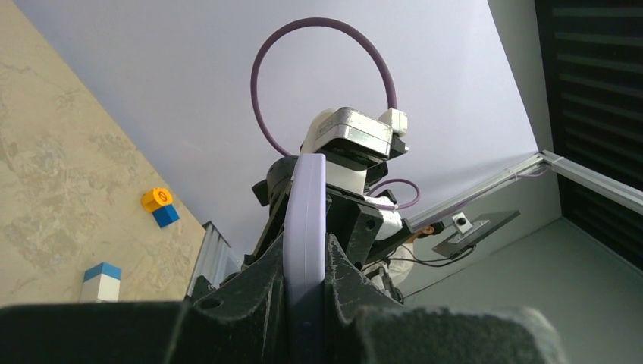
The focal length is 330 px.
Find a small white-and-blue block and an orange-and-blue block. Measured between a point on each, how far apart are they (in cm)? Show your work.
Small white-and-blue block: pixel (101, 280), depth ≈ 44.5 cm
Orange-and-blue block: pixel (157, 200), depth ≈ 66.7 cm
Gap in the image plane ≈ 10.6 cm
Depth gap = 66.7 - 44.5 = 22.2 cm
Straight-line distance = sqrt(gap in the image plane^2 + depth gap^2) = sqrt(10.6^2 + 22.2^2) = 24.6 cm
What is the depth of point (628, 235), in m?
2.594
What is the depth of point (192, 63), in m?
0.720
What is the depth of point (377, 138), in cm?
21.6
